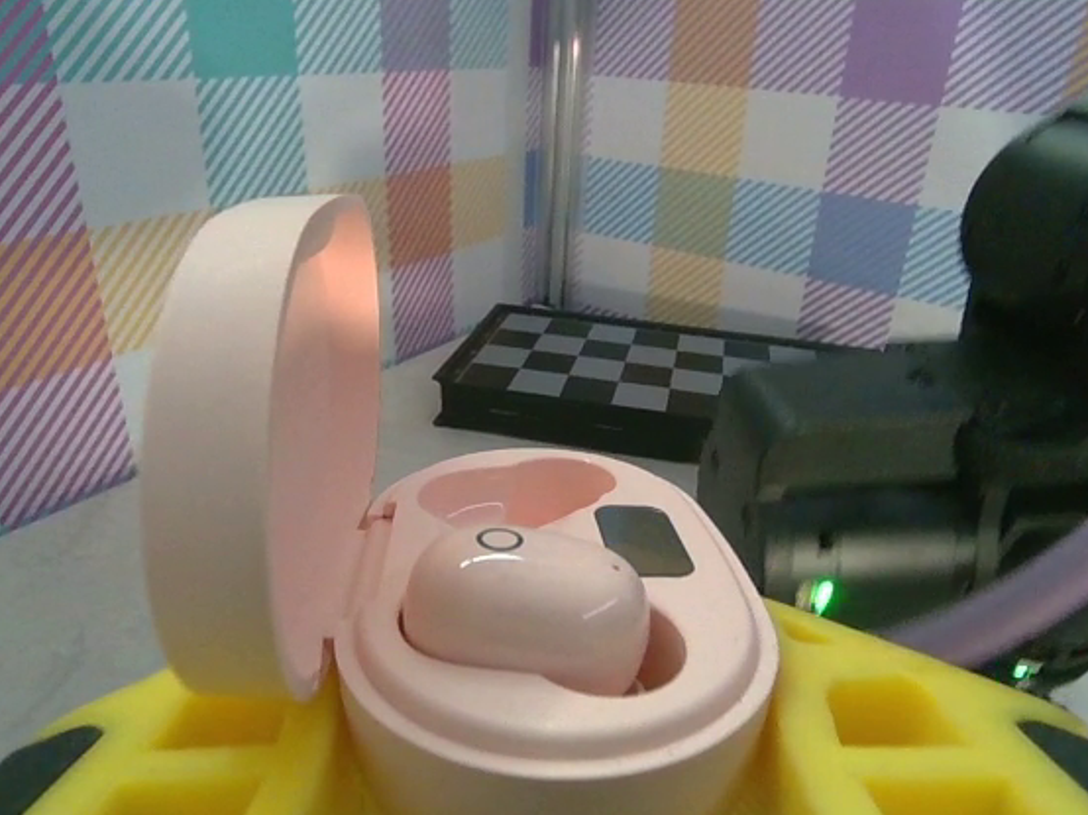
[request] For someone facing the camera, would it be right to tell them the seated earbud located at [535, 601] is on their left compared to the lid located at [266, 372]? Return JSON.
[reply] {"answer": "yes"}
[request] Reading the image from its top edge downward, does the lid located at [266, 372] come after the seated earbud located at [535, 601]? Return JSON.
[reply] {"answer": "no"}
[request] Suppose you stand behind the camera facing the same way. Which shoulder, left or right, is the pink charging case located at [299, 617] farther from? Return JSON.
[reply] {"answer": "right"}
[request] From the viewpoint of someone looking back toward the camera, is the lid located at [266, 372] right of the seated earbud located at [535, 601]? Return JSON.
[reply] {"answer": "yes"}
